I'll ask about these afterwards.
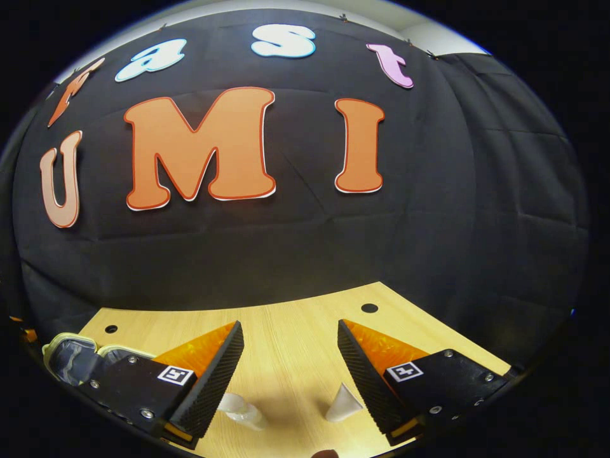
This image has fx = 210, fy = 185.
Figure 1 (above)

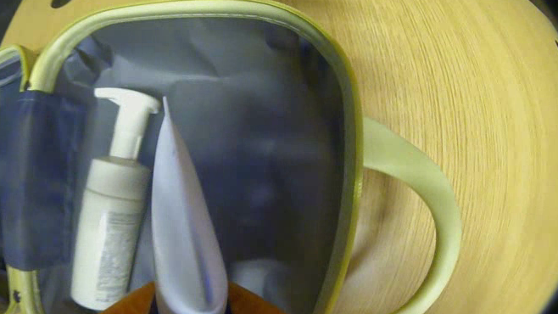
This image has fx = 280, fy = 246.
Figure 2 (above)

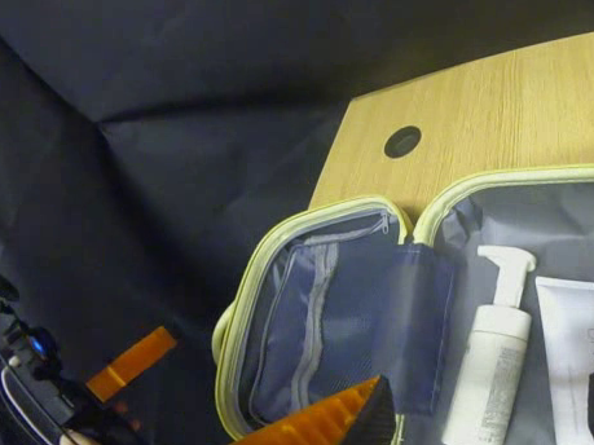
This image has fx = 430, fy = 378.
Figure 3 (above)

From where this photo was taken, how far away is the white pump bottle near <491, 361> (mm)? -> around 252 millimeters
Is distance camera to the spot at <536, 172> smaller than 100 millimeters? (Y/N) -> N
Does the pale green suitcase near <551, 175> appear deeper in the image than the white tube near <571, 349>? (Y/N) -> Y
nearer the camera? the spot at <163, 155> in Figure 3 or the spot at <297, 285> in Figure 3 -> the spot at <297, 285> in Figure 3
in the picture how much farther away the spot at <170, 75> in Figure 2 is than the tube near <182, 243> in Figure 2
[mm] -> around 89 millimeters
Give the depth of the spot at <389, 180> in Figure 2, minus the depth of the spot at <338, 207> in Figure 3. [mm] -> -236 millimeters
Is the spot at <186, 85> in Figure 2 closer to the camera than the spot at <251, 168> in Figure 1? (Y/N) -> Y
